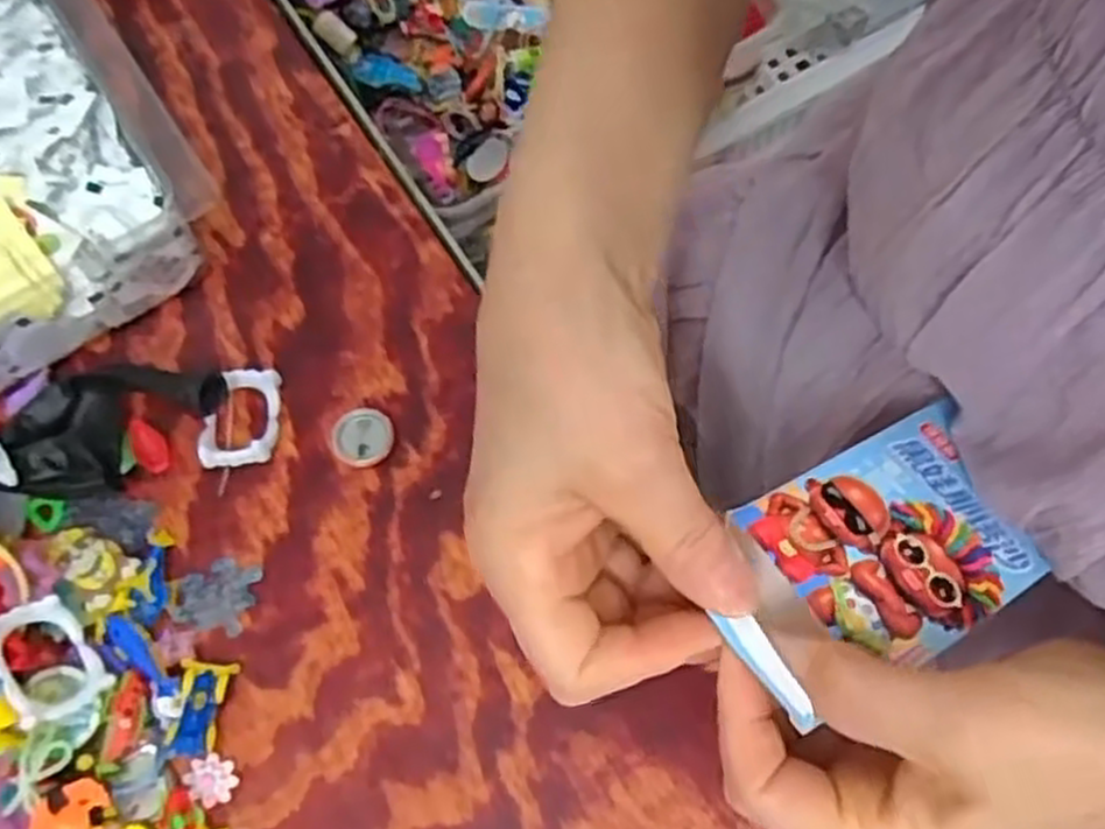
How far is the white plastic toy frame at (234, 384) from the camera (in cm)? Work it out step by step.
Endpoints: (239, 369), (239, 467)
True size ≈ 4.0 cm
Size in the image = 467 - 369 = 98 px
Focal length ≈ 940 px
Depth = focal length * true size / size in the image = 940 * 4.0 / 98 = 38.4 cm
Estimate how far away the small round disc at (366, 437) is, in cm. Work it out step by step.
Endpoints: (330, 437), (394, 437)
True size ≈ 2.6 cm
Size in the image = 394 - 330 = 64 px
Depth = focal length * true size / size in the image = 940 * 2.6 / 64 = 38.2 cm
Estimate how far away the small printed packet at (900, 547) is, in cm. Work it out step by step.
Endpoints: (727, 645), (979, 495)
True size ≈ 8.9 cm
Size in the image = sqrt((979 - 727)^2 + (645 - 495)^2) = 293 px
Depth = focal length * true size / size in the image = 940 * 8.9 / 293 = 28.6 cm
